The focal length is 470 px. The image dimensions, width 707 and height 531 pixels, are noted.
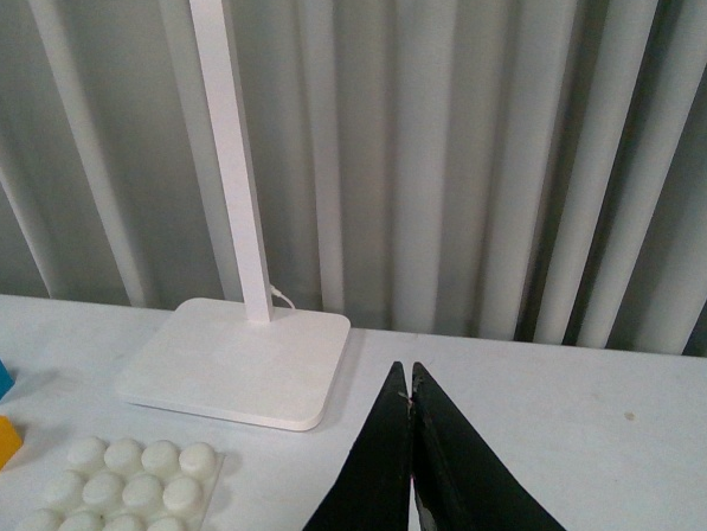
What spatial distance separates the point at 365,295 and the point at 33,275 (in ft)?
1.532

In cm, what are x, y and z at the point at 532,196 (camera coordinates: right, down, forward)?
(18.1, -7.0, 47.6)

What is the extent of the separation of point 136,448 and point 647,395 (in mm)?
469

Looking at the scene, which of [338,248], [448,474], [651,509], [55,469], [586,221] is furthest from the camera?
[338,248]

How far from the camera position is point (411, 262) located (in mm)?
540

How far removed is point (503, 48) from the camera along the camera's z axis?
44.3 centimetres

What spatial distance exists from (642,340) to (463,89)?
349mm

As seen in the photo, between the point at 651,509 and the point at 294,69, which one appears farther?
the point at 294,69

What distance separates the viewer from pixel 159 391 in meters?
0.442

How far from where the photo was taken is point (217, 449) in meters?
0.404

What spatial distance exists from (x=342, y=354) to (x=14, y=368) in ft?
1.140

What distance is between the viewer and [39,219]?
0.611 metres

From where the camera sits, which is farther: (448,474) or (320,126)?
(320,126)

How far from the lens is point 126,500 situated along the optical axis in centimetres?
34.2

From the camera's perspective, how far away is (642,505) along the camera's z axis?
1.171 feet

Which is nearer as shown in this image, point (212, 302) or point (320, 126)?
point (320, 126)

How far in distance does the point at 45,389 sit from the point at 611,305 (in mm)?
594

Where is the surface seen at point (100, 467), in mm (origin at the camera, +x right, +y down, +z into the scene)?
(-202, 161, 372)

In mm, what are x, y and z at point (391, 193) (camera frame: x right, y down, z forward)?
(42, -79, 522)

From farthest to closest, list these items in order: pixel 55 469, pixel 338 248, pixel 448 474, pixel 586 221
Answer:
pixel 338 248
pixel 586 221
pixel 55 469
pixel 448 474

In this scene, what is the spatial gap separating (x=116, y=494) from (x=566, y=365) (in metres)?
0.429

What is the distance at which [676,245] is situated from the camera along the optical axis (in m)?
0.469

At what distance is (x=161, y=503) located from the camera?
13.66 inches
